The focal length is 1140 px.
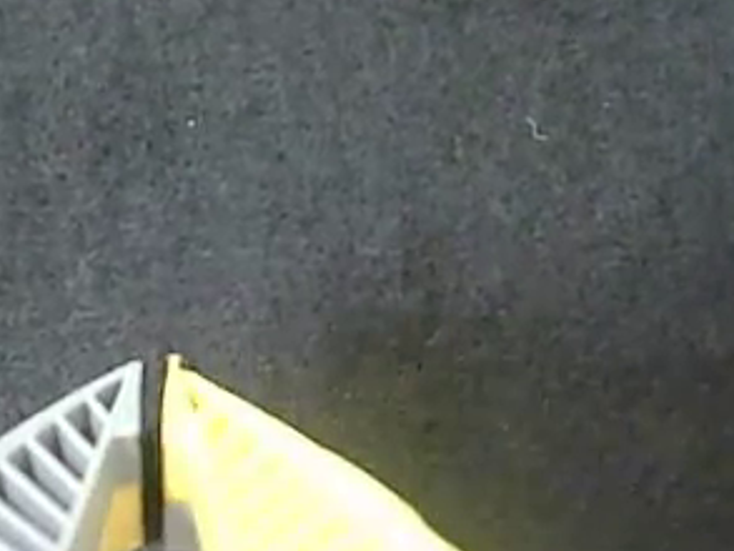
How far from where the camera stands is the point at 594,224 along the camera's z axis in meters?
0.15

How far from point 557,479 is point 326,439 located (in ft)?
0.10

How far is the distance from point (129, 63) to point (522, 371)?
2.71 inches

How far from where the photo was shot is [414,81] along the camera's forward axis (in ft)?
0.51

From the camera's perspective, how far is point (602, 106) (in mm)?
152

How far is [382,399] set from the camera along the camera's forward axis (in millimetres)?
150

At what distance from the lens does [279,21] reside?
15.8 cm

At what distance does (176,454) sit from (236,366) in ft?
0.12

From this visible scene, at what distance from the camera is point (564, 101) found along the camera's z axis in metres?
0.15

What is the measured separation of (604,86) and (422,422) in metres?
0.05

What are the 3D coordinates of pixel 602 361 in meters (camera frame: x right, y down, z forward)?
(0.029, 0.011, 0.148)

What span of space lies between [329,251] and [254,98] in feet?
0.08

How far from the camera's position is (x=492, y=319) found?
15.0cm

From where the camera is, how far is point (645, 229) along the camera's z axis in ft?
0.49

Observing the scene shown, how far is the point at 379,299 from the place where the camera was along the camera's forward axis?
0.15m

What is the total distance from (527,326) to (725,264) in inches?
0.98

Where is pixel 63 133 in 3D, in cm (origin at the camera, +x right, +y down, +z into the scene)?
(-4.3, -2.0, 15.9)

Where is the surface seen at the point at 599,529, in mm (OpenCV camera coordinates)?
(28, 31, 146)
